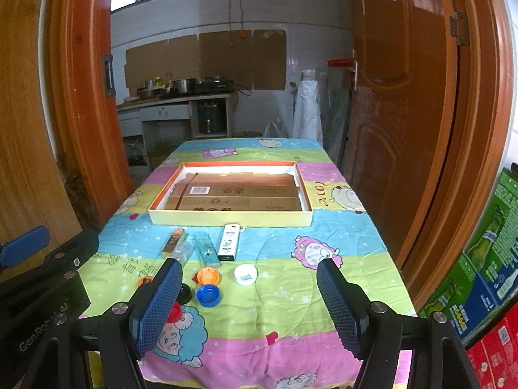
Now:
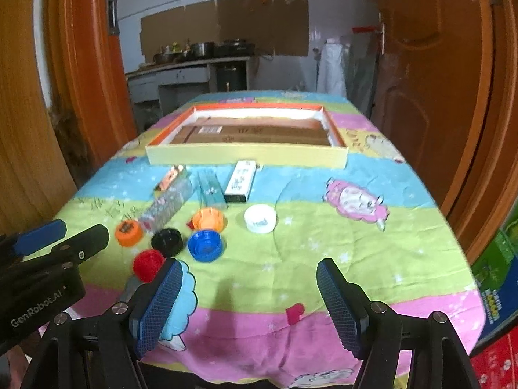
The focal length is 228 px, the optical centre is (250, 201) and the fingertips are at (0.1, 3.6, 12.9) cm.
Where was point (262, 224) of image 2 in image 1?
[247, 278]
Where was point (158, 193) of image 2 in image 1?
[166, 254]
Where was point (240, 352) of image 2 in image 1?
[238, 364]
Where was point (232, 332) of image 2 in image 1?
[232, 352]
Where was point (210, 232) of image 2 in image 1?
[211, 286]
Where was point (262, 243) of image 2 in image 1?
[248, 292]
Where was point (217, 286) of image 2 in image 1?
[219, 323]
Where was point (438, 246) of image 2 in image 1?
[382, 285]
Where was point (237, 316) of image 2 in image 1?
[235, 342]
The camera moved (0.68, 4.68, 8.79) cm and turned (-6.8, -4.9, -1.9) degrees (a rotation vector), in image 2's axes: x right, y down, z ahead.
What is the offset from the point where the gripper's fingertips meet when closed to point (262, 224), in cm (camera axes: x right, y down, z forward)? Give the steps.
Same point in image 1: (247, 278)
Lens distortion: too large to triangulate
Depth ≈ 21.8 cm
Right of the camera = (x - centre x) · depth / focal length = (262 - 250) · 21.8 / 228 = 1.1 cm
Down from the camera = (y - centre y) · depth / focal length = (224 - 201) · 21.8 / 228 = 2.2 cm
From the fingertips = (right, down, depth) - fingertips = (1.1, 2.2, 21.8) - (0.1, 3.6, 12.9) = (1.0, -1.4, 8.9) cm
Would closing now pinch that exact spot? no
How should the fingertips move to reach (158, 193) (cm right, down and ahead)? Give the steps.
Same point in image 1: (166, 254)
Lens distortion: too large to triangulate
Depth ≈ 25.5 cm
Right of the camera ≈ -11.0 cm
Down from the camera ≈ -1.0 cm
From the fingertips = (right, down, depth) - fingertips = (-11.0, -1.0, 25.5) - (0.1, 3.6, 12.9) = (-11.1, -4.6, 12.6) cm
Would closing now pinch that exact spot? no
